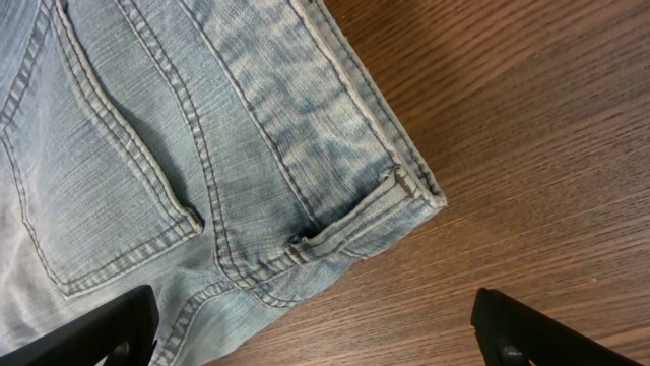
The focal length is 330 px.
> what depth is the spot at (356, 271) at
16.9 cm
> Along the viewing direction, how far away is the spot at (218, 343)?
19.5 cm
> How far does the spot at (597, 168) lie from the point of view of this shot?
13.0 cm
